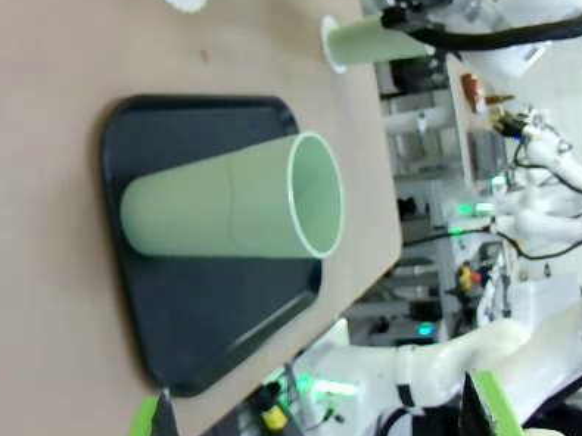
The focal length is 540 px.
Query: How wide does the cup measure, in centimeters?
Result: 7.3 cm
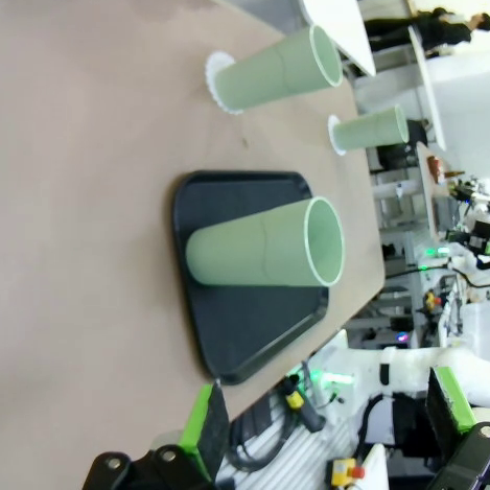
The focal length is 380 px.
Query: How wide does the tray cup measure, in centimeters?
Result: 7.3 cm
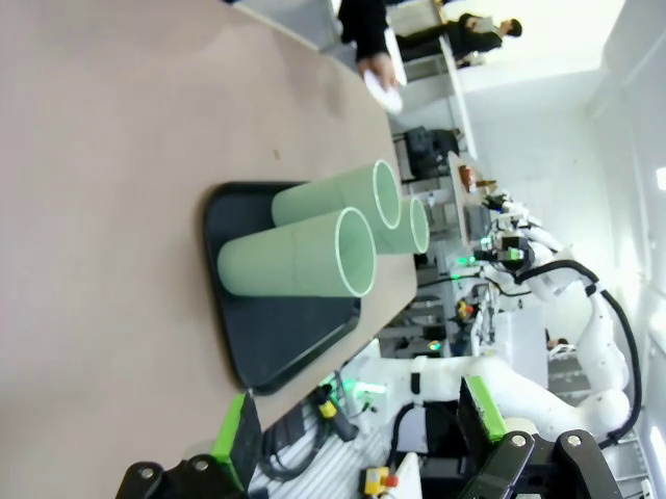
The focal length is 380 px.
Query: How wide does the cups measure, in centimeters?
Result: 7.3 cm
